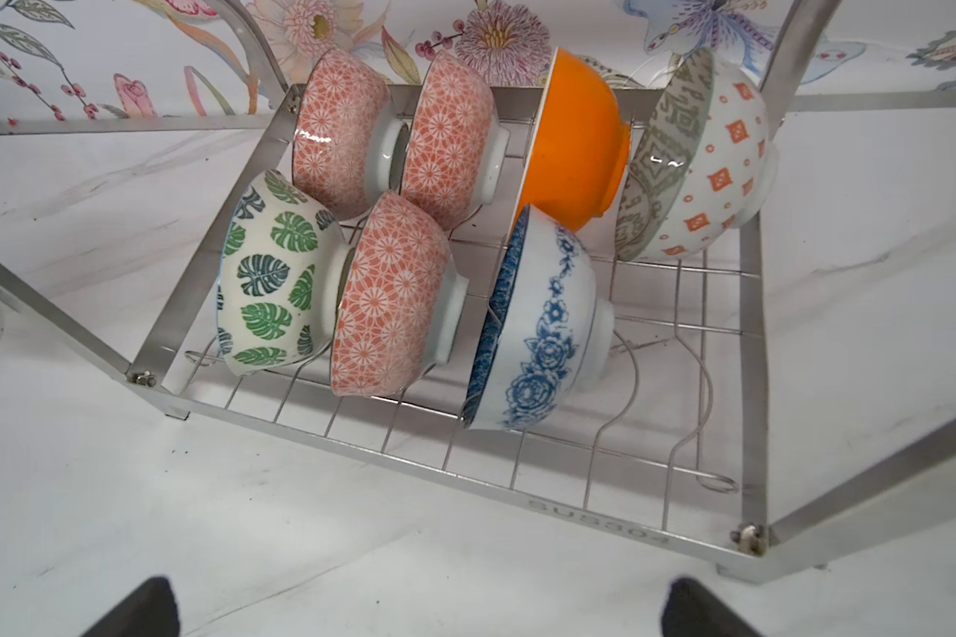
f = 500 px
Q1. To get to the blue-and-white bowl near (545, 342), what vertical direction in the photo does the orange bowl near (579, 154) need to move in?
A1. down

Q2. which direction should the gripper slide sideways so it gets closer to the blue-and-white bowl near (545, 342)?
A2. right

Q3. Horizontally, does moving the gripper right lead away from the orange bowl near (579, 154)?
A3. no

